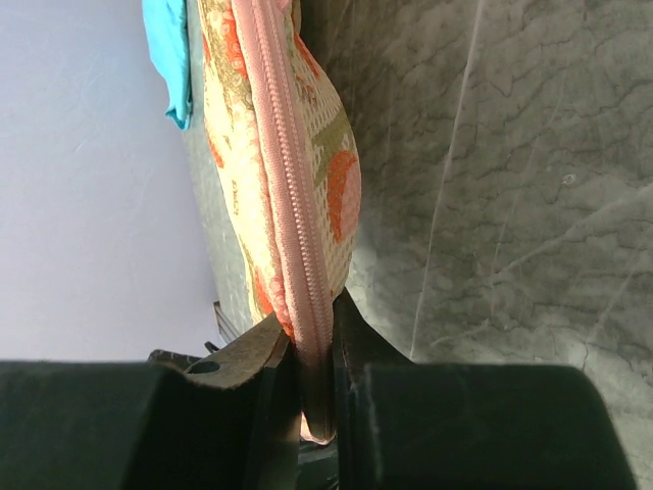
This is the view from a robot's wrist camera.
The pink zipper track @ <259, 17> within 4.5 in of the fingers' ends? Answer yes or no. yes
